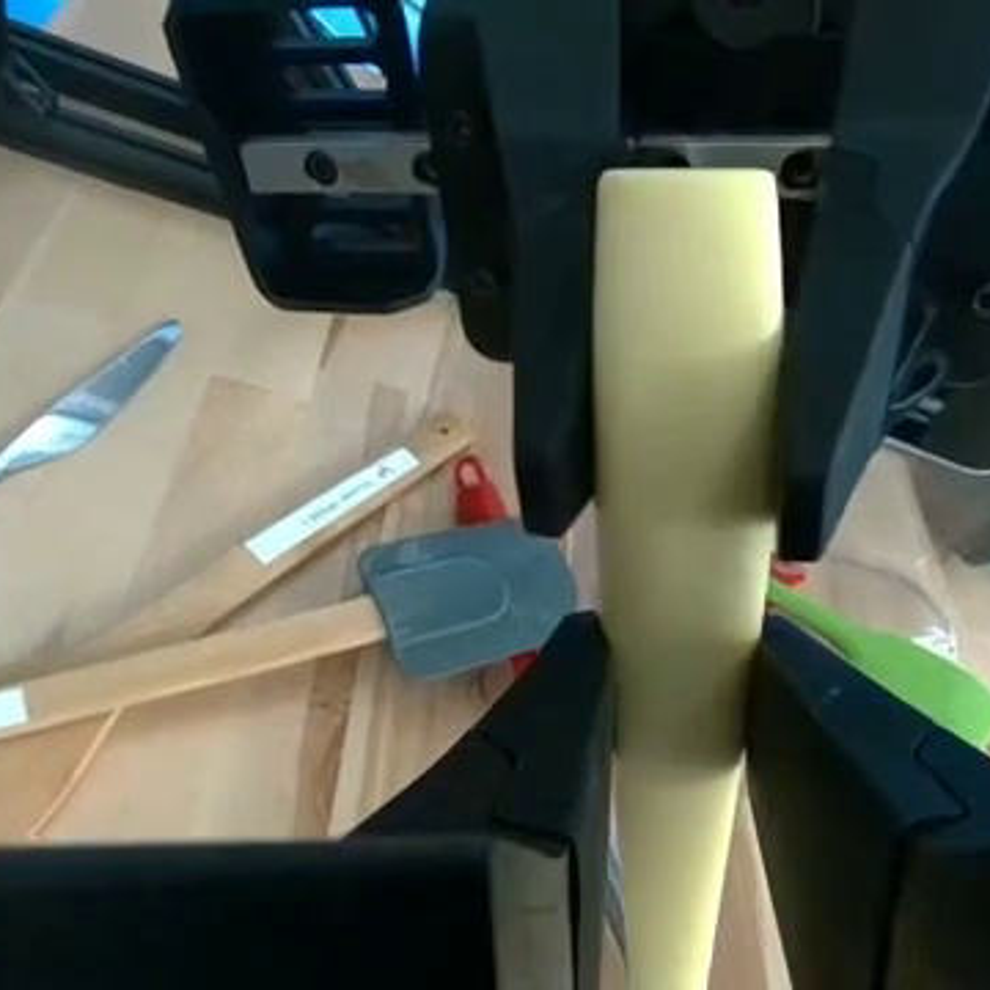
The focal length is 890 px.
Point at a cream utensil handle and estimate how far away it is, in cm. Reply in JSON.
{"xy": [686, 262], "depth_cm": 8.1}
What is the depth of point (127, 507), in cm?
35.1
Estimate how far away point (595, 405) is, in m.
0.087
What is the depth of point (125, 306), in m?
0.404
